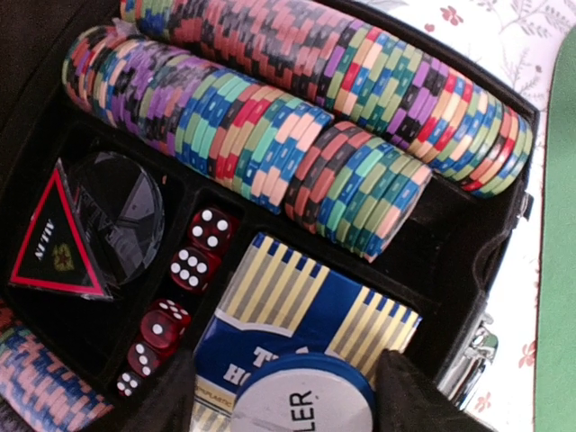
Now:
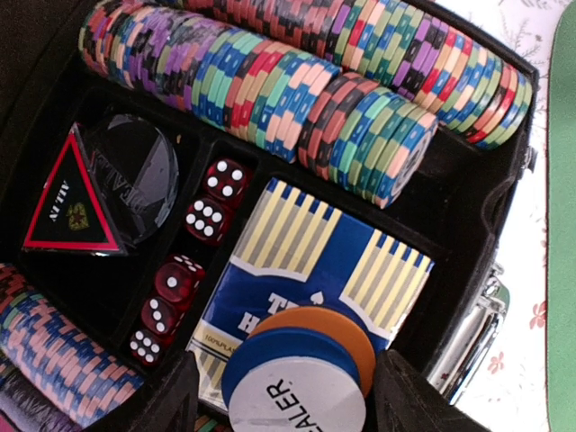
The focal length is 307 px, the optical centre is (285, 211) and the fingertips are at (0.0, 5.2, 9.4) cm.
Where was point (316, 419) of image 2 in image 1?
out of view
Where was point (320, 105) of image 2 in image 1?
[309, 162]
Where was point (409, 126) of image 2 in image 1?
[401, 184]
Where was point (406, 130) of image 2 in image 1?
[398, 189]
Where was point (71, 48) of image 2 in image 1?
[55, 80]
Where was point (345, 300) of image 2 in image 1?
[330, 354]
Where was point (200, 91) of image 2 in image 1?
[183, 139]
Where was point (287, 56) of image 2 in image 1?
[275, 104]
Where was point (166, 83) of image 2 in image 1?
[148, 127]
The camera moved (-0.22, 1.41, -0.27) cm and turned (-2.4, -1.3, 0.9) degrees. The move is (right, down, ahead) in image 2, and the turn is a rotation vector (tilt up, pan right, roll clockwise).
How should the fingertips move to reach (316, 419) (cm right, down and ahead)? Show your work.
In image 1: out of view, so can't triangulate
Depth by eye: about 8.5 cm
Right of the camera: about 1.0 cm
Down from the camera: about 6.9 cm
From the fingertips = (right, down, depth) - fingertips = (1.0, 6.9, 8.5) - (0.0, 5.2, 9.4) = (1.0, 1.7, -0.9) cm
Is that point where the fingertips would close? maybe
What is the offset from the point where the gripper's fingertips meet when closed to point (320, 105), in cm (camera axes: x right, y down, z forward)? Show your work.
In image 1: (309, 162)
Lens distortion: too large to triangulate
Depth by eye: about 8.9 cm
Right of the camera: about 1.1 cm
Down from the camera: about -3.2 cm
From the fingertips = (right, down, depth) - fingertips = (1.1, -3.2, 8.9) - (0.0, 5.2, 9.4) = (1.1, -8.4, -0.5) cm
Is that point where the fingertips would close? no
